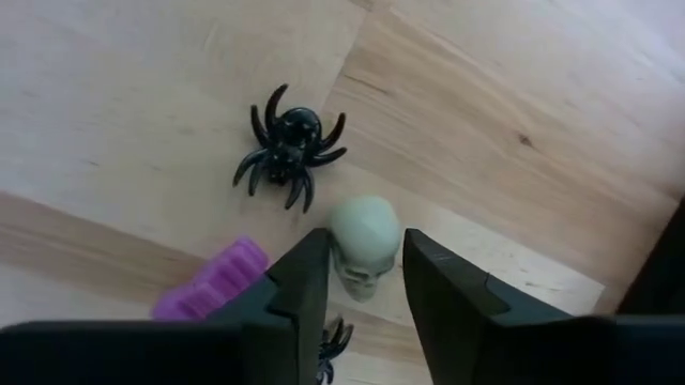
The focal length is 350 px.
Input: If this photo were rotated 180 degrees, which would then sit nearer the top edge, the pale beige skull or the black spider?
Output: The pale beige skull.
Input: If paint floods the photo upward from the bottom, does the pale beige skull stay clear of it longer than the black spider?
Output: No.
